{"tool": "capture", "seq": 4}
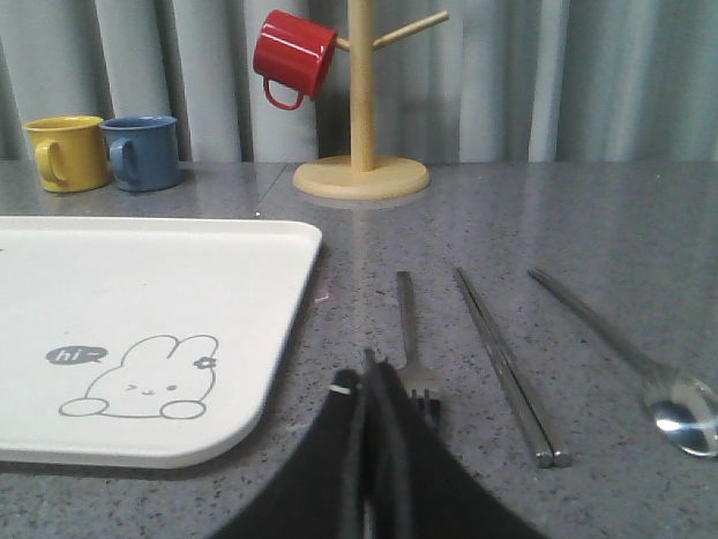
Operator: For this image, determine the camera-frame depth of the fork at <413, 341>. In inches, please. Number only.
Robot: 12.4
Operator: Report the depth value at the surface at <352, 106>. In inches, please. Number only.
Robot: 23.3
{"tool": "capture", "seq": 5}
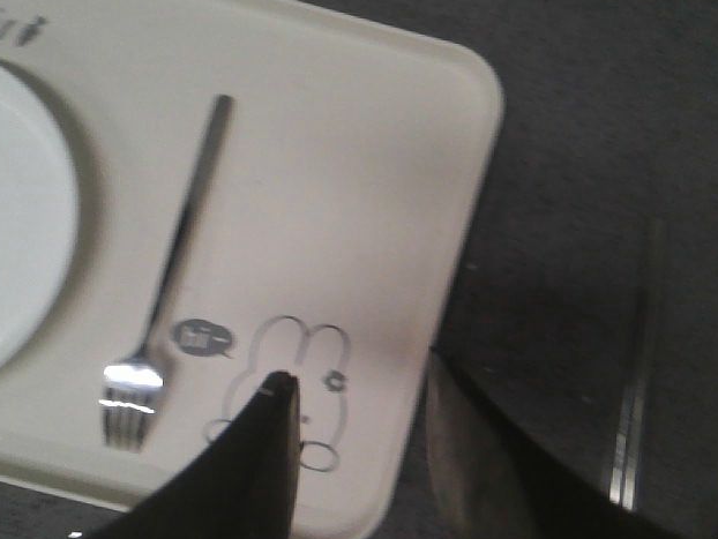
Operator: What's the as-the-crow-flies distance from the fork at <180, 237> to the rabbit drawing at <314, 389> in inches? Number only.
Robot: 4.1
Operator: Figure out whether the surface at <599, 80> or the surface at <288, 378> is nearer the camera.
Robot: surface at <288, 378>
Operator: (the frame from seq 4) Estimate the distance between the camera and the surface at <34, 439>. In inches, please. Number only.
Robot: 9.8
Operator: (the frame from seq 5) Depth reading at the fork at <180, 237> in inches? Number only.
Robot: 11.5
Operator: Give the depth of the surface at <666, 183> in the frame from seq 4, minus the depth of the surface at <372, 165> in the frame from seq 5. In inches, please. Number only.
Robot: 11.8
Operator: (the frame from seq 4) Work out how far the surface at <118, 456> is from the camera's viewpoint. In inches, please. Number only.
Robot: 8.8
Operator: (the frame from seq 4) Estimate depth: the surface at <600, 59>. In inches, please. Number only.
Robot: 25.5
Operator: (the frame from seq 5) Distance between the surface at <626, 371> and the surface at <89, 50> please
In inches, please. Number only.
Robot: 12.8
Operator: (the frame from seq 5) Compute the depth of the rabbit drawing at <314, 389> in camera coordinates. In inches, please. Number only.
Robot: 11.4
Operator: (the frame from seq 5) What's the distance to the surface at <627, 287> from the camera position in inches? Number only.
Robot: 11.9
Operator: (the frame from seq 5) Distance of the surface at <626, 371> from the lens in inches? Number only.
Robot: 11.8
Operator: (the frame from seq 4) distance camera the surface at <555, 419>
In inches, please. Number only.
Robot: 10.1
